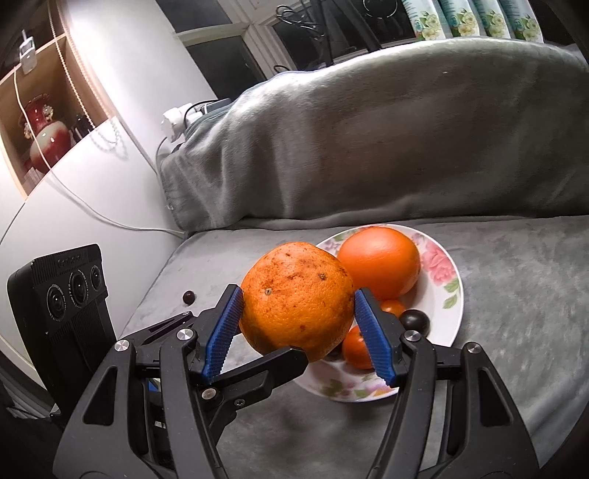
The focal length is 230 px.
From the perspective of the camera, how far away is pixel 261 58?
0.80m

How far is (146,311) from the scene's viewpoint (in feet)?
1.28

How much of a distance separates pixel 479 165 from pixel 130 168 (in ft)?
2.14

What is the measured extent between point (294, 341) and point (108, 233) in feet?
1.71

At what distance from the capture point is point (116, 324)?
384 mm

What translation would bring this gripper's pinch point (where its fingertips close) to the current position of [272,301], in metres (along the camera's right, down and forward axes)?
(-0.013, -0.002, -0.019)

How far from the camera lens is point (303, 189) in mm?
302

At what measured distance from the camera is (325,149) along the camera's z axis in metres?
0.24

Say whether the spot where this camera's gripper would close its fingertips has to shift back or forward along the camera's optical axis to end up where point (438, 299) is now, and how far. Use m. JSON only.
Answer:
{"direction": "forward", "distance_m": 0.028}

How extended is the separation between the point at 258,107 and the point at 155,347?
0.879 feet

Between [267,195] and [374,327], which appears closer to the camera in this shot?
[374,327]

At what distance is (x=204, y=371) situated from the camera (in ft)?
0.20

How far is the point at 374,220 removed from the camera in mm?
290

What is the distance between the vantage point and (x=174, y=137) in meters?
0.39

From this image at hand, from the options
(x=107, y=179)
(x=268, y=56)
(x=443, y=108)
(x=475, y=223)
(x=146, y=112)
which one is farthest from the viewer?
(x=268, y=56)

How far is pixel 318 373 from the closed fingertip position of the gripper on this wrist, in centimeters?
8.7

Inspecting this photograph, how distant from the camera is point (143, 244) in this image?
18.33 inches

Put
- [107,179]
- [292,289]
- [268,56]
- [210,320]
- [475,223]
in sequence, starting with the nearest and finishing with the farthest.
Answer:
1. [210,320]
2. [292,289]
3. [475,223]
4. [107,179]
5. [268,56]

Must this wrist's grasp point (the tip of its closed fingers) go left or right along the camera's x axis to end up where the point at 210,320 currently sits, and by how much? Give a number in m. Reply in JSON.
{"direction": "left", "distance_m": 0.037}

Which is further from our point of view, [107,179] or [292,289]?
[107,179]

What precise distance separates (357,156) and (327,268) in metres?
0.16

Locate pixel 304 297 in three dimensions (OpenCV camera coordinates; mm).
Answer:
(4, 32, 109)

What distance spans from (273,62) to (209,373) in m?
1.12

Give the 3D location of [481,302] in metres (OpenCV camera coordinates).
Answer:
(0.165, 0.062, 0.144)

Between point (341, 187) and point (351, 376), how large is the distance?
0.21m

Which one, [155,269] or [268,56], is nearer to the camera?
[155,269]

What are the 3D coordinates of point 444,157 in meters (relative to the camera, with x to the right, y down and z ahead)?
(0.152, -0.076, 0.187)
